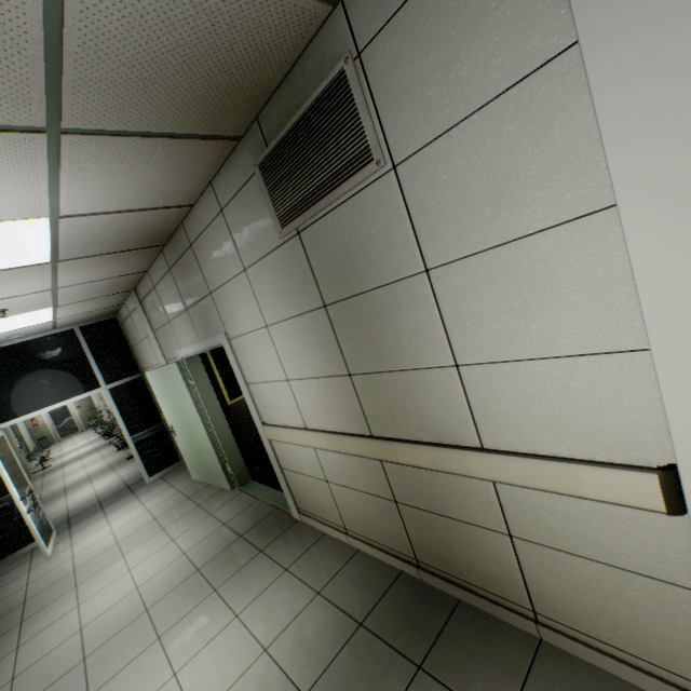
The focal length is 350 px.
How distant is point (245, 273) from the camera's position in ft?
9.25

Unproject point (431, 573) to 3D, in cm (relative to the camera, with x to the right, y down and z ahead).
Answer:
(60, 161, 243)

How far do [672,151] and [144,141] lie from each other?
230 cm

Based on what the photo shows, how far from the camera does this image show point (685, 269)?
3.29ft

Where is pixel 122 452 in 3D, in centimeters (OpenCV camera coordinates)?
(-659, 317, 1021)

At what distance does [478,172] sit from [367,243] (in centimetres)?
65

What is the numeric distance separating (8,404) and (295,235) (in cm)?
646

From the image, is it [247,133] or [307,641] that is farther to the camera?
[307,641]

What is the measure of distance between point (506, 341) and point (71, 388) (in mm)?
7371

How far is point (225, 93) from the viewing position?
176cm

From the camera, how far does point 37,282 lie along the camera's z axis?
3471 millimetres

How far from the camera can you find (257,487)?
485cm

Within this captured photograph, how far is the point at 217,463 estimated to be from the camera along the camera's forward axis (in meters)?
5.05

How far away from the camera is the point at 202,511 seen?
4801 mm

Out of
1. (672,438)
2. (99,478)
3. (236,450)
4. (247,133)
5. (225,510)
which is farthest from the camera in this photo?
(99,478)

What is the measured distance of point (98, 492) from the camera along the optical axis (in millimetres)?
7266

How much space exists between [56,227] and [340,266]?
2184 millimetres

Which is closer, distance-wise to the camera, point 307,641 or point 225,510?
point 307,641

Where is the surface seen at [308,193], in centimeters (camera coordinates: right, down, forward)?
(-21, -87, 197)

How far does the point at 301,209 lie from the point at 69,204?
1568mm

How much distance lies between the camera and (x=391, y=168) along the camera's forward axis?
1.58 m

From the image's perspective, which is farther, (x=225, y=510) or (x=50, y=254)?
(x=225, y=510)

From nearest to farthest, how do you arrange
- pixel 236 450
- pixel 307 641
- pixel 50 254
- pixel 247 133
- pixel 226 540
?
pixel 247 133 → pixel 307 641 → pixel 50 254 → pixel 226 540 → pixel 236 450
